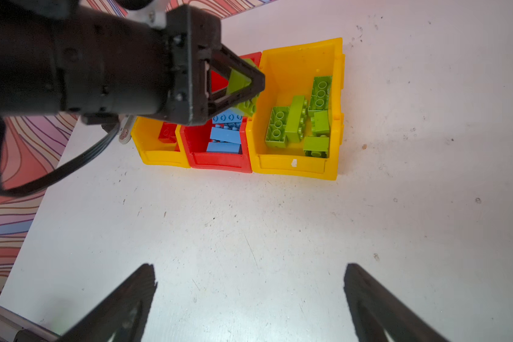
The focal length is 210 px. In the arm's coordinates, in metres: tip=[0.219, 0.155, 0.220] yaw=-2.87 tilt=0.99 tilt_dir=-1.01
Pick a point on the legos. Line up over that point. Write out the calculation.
Legos: at (295, 118)
Spot straight below the gripper: (308, 269)
Error right in the picture ≈ 0.011 m (as if seen from straight overhead; perspective puts the point's pixel left of the landing spot)
Error up in the picture ≈ 0.194 m
Picture right, in the arm's axes = (cos(yaw), sin(yaw)) = (cos(-2.87), sin(-2.87)) = (-0.963, -0.268)
Picture up, in the arm's axes = (-sin(yaw), cos(yaw)) = (0.268, -0.963)
Move = error right * picture right + error up * picture up = 0.011 * (-0.963, -0.268) + 0.194 * (0.268, -0.963) = (0.041, -0.190) m
Target = tip + move = (0.219, 0.155) + (0.041, -0.190) = (0.260, -0.035) m
Distance to move = sqrt(0.041^2 + (-0.190)^2) = 0.194 m
Lined up before the move (within 0.02 m)? 0.194 >= 0.02, so no
